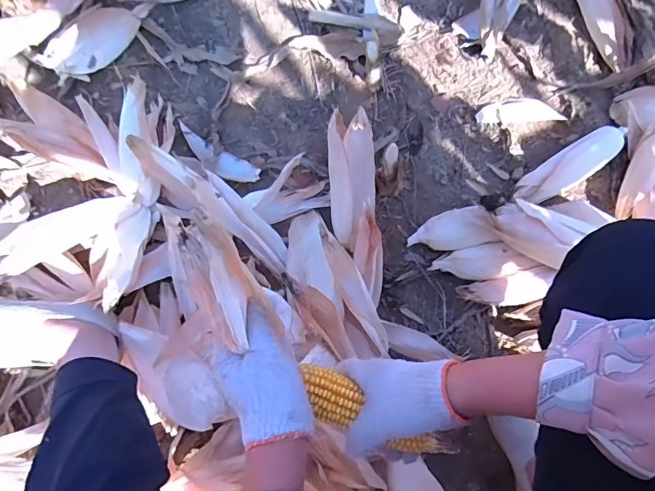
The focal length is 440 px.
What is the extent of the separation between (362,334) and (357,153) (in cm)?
28.6

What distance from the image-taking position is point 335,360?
2.042 ft

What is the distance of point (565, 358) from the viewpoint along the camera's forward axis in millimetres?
321

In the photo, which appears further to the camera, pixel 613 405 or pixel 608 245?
pixel 608 245

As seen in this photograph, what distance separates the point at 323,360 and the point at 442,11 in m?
0.684

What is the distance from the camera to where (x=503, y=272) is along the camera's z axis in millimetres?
671

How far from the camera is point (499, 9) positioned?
76.5 centimetres

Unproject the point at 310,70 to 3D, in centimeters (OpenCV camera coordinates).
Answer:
(-2.9, -32.4, 81.4)

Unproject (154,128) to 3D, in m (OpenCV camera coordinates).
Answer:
(-0.293, -0.200, 0.770)

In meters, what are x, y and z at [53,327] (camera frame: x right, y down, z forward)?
(-0.342, 0.103, 0.576)

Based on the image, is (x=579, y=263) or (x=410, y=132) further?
(x=410, y=132)

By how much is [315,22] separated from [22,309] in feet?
2.135

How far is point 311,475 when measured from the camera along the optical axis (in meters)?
0.594

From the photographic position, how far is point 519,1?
800mm

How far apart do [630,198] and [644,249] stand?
0.367 m

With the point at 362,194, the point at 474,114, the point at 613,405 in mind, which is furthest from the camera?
the point at 474,114

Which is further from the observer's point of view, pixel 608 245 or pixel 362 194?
pixel 362 194

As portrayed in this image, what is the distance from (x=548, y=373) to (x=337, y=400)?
186 mm

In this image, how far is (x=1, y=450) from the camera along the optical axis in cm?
63.2

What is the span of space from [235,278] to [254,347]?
6.2 cm

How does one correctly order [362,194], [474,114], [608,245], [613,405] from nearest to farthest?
[613,405], [608,245], [362,194], [474,114]

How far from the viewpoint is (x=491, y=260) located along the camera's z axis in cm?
67.6

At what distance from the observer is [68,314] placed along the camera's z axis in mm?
591
